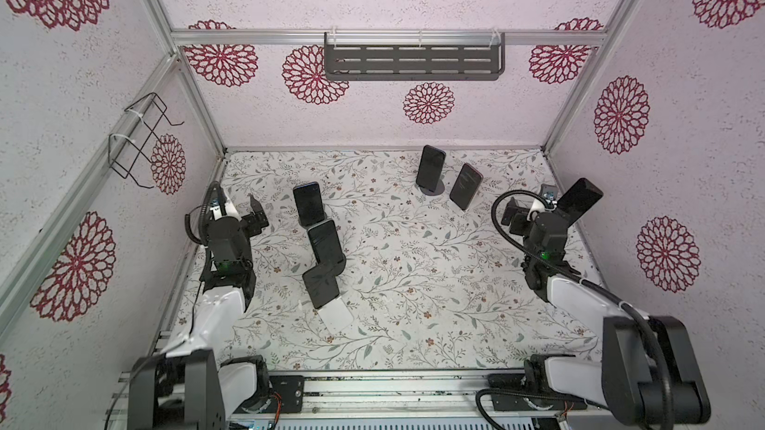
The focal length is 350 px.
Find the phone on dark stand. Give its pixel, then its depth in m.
(326, 232), 0.834 m
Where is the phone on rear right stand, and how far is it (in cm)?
(469, 178), 98.5 cm
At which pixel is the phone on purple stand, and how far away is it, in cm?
(308, 206), 94.6 cm
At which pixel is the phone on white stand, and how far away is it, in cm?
(323, 286), 94.9 cm
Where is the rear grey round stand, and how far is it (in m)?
(439, 188), 1.149 m
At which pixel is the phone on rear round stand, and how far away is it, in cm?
(431, 162), 103.1 cm
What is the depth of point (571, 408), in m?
0.73
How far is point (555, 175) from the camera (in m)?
1.23
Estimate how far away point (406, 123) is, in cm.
121.3
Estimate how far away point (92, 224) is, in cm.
70.4
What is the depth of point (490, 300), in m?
0.89
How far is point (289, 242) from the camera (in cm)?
99.9
